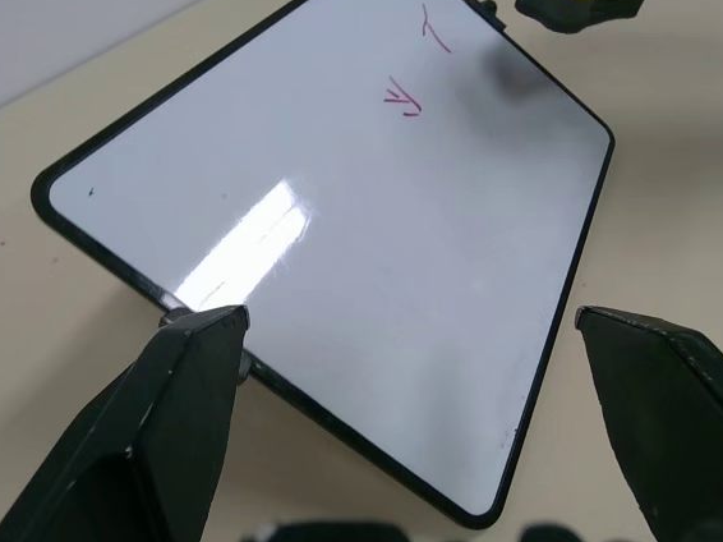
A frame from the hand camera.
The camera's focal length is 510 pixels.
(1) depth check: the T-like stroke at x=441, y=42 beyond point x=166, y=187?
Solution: Yes
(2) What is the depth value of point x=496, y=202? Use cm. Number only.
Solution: 25.5
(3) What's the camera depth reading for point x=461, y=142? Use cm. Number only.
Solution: 26.3
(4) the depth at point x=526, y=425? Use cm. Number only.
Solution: 20.5
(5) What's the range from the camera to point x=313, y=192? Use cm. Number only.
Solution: 21.0
